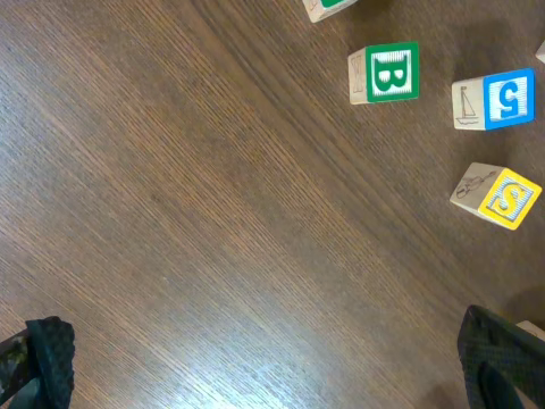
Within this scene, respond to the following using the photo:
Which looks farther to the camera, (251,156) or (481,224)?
(481,224)

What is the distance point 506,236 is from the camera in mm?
271

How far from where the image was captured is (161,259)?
247 millimetres

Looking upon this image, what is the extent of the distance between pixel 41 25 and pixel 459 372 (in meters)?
0.38

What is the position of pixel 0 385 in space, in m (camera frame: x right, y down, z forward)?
(-0.053, 0.035, 0.069)

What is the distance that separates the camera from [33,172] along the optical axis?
22.5 centimetres

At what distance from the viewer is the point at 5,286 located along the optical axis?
9.44 inches

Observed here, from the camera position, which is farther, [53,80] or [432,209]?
[432,209]

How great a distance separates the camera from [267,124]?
0.23 meters

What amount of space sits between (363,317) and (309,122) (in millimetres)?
147

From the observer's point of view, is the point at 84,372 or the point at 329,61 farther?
the point at 84,372

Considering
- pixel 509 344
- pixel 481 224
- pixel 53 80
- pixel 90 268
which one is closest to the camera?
pixel 509 344

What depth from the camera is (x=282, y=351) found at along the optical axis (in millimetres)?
273

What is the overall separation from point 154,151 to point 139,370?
0.16 meters

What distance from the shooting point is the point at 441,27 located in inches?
9.19

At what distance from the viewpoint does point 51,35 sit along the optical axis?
0.21 meters

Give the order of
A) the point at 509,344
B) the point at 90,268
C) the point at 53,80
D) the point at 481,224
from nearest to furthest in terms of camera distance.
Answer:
the point at 509,344, the point at 53,80, the point at 90,268, the point at 481,224

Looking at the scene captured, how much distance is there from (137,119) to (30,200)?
0.09 metres

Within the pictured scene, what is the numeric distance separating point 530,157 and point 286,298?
7.63 inches

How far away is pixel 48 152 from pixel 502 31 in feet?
0.97

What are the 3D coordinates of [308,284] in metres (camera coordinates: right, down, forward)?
(0.025, 0.057, 0.263)

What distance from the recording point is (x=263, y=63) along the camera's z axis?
0.23 m

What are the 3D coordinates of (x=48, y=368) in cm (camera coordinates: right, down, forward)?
(-5.2, 3.8, 8.2)
